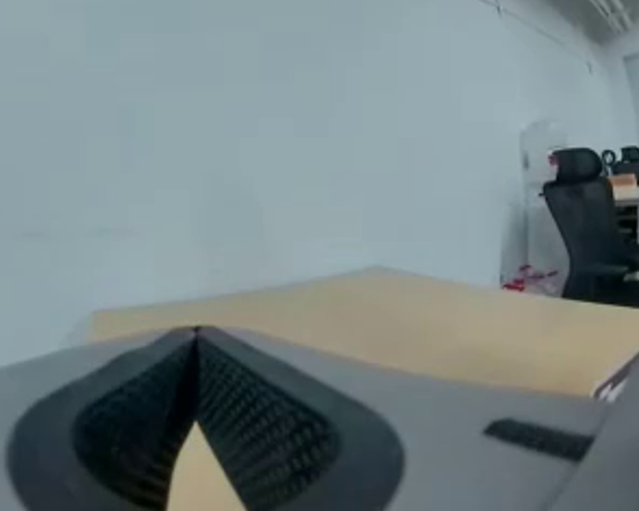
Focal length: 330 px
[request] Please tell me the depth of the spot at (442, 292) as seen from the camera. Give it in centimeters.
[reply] 91.8 centimeters
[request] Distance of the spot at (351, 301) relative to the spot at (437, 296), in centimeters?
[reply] 21.7 centimeters
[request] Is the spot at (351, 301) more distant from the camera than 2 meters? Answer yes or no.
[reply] No
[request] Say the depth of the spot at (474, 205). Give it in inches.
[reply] 62.9 inches
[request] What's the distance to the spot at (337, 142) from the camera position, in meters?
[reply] 1.091 meters
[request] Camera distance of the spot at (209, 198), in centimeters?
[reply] 87.0 centimeters
